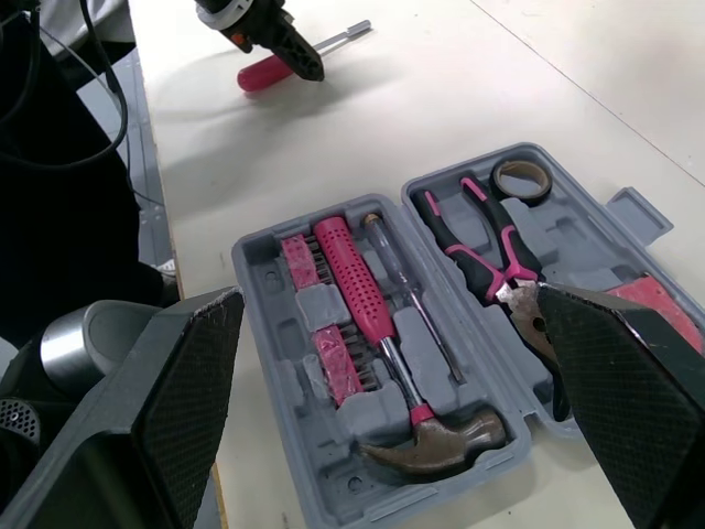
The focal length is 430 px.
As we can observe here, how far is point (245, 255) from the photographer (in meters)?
0.305

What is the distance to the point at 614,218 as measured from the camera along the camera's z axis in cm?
28.3

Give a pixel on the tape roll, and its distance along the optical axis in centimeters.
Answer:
[528,196], 31.1 centimeters

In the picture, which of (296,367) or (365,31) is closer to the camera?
(296,367)

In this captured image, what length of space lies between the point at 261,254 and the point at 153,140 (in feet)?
0.660

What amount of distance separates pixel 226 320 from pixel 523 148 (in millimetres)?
309

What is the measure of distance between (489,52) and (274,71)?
225 mm

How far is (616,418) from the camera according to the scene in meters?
0.073

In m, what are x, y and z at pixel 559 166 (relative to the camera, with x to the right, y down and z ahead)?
(0.154, -0.074, 0.317)

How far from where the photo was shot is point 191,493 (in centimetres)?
6.9

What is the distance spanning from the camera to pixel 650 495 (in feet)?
0.216

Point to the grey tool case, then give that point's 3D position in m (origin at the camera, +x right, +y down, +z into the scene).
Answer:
(256, 289), at (-0.065, 0.016, 0.291)

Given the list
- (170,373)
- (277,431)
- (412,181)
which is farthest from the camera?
(412,181)

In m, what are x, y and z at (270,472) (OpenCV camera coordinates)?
(-0.044, 0.112, 0.233)

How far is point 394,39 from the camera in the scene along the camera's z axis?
472 mm

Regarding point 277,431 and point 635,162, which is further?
point 635,162

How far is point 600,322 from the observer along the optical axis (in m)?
0.076

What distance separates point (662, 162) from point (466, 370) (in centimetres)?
24.8

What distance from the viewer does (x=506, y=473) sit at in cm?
20.7
